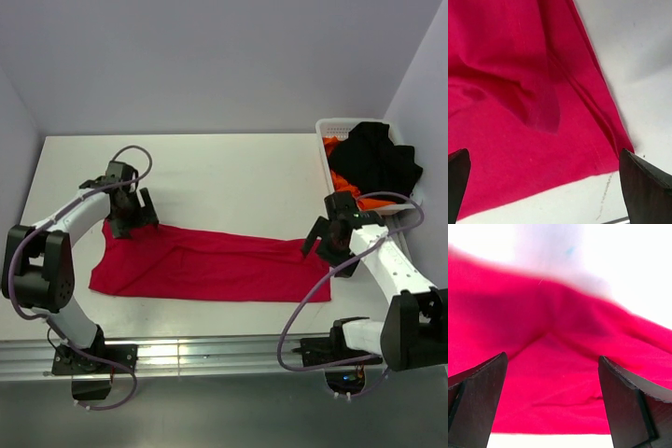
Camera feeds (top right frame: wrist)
Query: Please estimate the fingertips' distance from the red t-shirt near column 468, row 66. [m] Just the number.
Result: 0.082
